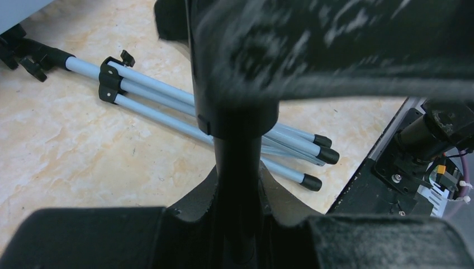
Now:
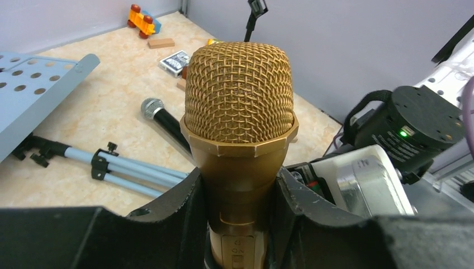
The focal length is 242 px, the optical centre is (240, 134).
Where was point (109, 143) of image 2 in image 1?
[123, 53]
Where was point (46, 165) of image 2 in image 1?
[43, 78]
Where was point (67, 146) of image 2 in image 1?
[70, 55]
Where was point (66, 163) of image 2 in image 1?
[69, 79]
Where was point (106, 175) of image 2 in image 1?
[118, 96]
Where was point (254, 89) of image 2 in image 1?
moved
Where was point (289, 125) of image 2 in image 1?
moved
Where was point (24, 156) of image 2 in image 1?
[16, 65]
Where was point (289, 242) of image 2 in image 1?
on the gripper
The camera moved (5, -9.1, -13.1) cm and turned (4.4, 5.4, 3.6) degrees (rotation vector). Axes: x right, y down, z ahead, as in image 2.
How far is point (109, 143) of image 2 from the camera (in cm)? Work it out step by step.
Same point in image 1: (123, 53)
Lens distortion: small
Without the rotation = (123, 53) rotated by (-4.4, -5.4, -3.6) degrees = (92, 78)
Shift in y = 78 − 143 = -65 px
Pixels from centre = 78 − 134 = -56 px
Depth = (focal length × move down − pixels from centre × move ahead) ÷ shift = (242 × (-9.1) − (-56) × (-13.1)) ÷ (-65) = (-2202.2 − 733.6) ÷ (-65) = -2935.8 ÷ (-65) = 45.2 cm
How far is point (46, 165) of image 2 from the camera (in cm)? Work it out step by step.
Same point in image 1: (43, 78)
Lens distortion: small
Without the rotation = (43, 78) rotated by (-4.4, -5.4, -3.6) degrees = (2, 107)
Shift in y = 107 − 165 = -58 px
Pixels from centre = 107 − 134 = -27 px
Depth = (focal length × move down − pixels from centre × move ahead) ÷ shift = (242 × (-9.1) − (-27) × (-13.1)) ÷ (-58) = (-2202.2 − 353.7) ÷ (-58) = -2555.9 ÷ (-58) = 44.1 cm
